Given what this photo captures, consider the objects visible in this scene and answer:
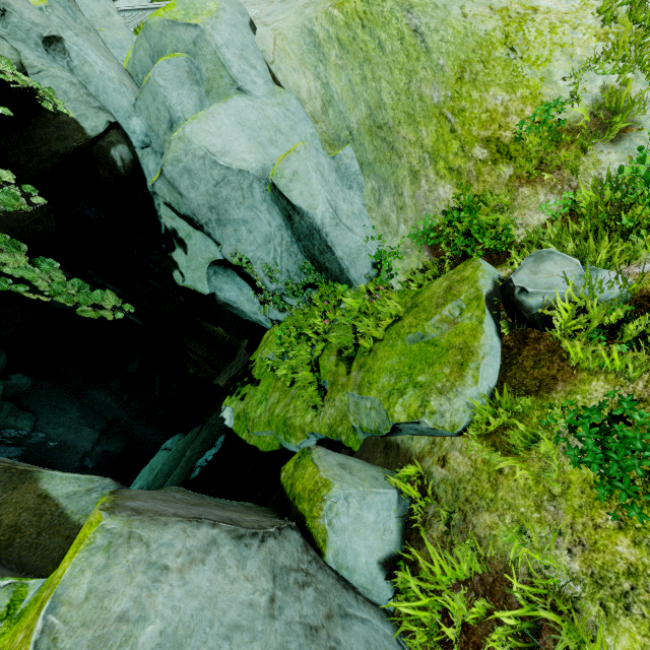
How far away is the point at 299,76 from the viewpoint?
6.47 m

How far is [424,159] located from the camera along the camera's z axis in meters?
5.79

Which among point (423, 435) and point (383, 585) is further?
point (423, 435)

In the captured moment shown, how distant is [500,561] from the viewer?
7.74 feet

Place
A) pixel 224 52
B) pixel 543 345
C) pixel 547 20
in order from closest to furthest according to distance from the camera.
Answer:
1. pixel 543 345
2. pixel 547 20
3. pixel 224 52

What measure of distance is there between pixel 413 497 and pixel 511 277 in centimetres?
240

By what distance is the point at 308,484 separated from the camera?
3.06 metres

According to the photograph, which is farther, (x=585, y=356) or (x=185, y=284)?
(x=185, y=284)

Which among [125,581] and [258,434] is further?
[258,434]

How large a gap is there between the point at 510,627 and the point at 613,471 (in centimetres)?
123

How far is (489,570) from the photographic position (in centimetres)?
237

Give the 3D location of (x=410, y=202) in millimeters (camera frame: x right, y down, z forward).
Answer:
(1625, -2317, 6152)

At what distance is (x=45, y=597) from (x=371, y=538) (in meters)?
2.37

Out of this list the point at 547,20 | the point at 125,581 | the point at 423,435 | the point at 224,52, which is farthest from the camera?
the point at 224,52

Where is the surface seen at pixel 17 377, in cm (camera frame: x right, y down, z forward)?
(-1631, 278, 1725)

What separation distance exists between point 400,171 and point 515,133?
1866 mm

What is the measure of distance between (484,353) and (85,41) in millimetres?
8733

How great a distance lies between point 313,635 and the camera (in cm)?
195

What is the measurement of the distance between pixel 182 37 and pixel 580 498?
9035mm

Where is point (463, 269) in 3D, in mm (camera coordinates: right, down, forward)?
(1883, -752, 4414)

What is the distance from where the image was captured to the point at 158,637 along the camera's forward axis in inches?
55.7

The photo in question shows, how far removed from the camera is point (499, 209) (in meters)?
5.23

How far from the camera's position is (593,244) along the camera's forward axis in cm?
326
